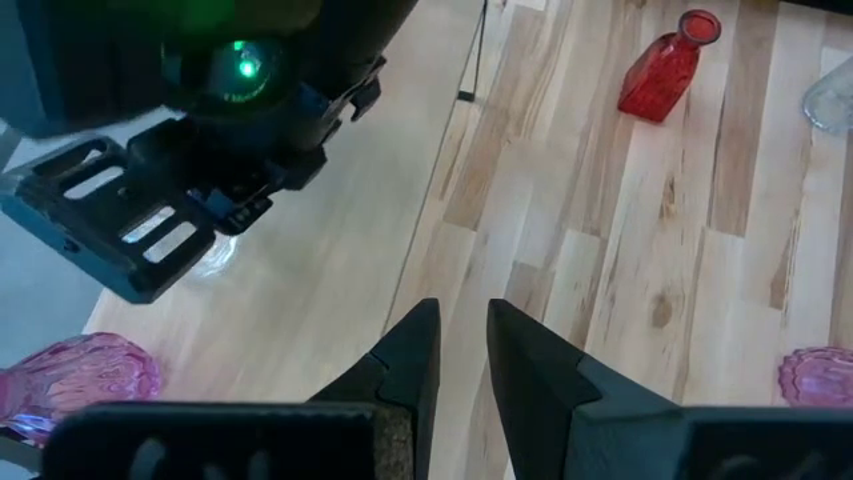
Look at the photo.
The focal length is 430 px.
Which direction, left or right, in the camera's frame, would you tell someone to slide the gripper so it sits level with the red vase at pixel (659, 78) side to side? Right
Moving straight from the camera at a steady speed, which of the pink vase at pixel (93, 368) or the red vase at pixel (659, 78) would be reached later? The red vase
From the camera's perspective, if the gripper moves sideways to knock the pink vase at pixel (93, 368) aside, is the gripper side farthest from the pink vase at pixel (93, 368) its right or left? Right
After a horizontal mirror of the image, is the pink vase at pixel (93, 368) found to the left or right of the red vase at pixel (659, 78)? Right
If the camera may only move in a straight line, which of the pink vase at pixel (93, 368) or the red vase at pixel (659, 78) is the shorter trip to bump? The pink vase
